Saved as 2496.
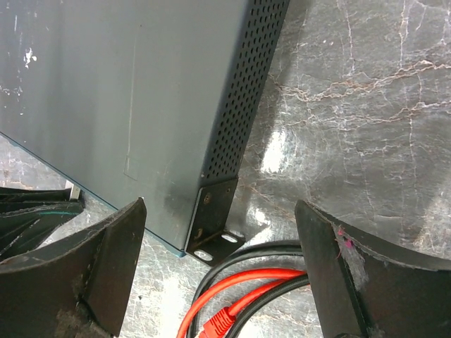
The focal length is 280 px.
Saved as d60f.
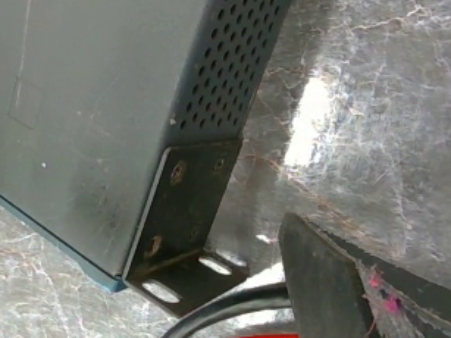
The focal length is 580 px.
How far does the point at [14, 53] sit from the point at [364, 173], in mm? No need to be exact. The distance is about 111 millimetres.
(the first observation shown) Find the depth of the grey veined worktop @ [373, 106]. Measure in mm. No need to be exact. Around 141 millimetres.
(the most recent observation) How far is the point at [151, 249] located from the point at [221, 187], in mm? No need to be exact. Best guess: 34 millimetres.
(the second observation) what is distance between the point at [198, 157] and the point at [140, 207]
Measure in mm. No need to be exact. It's about 23 millimetres.
